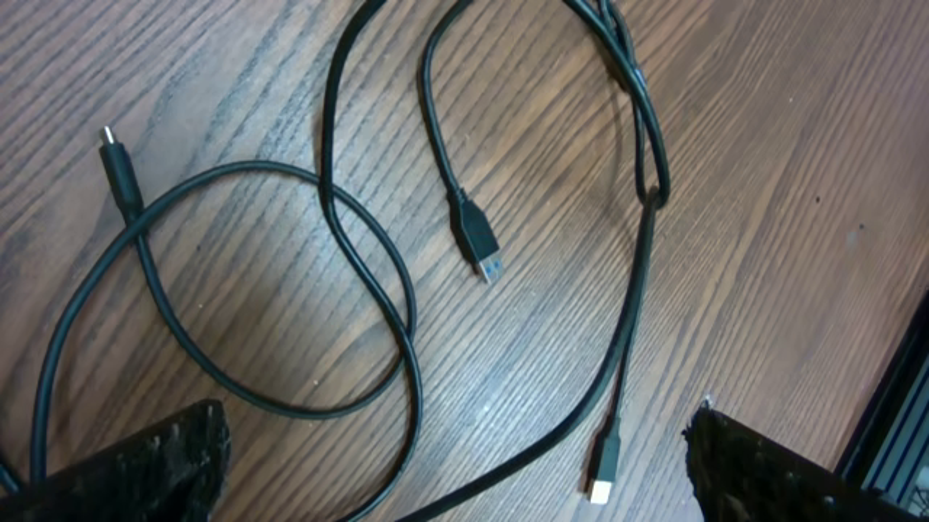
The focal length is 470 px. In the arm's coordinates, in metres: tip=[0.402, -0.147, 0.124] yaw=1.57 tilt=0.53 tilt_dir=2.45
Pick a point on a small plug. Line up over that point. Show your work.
Small plug: pixel (113, 157)
Where the gripper would land: (363, 318)
Error right in the picture ≈ -0.094 m
Error up in the picture ≈ 0.068 m
Picture right, in the arm's axes = (cos(yaw), sin(yaw)) = (cos(1.57), sin(1.57)) = (0.001, 1.000)
Picture up, in the arm's axes = (-sin(yaw), cos(yaw)) = (-1.000, 0.001)
Move = error right × picture right + error up × picture up = -0.094 × (0.001, 1.000) + 0.068 × (-1.000, 0.001) = (-0.068, -0.094) m
New position = tip + move = (0.402, -0.147) + (-0.068, -0.094) = (0.334, -0.241) m
Distance to move = √((-0.068)² + (-0.094)²) = 0.116 m
Lined up before moving (within 0.02 m)? 0.116 ≥ 0.02, so no
